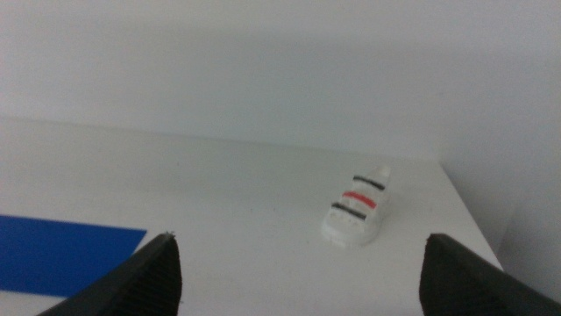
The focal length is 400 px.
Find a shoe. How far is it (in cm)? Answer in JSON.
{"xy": [356, 209], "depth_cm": 42.0}
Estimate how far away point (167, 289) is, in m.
0.105
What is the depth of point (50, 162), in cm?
54.2
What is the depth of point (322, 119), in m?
0.631
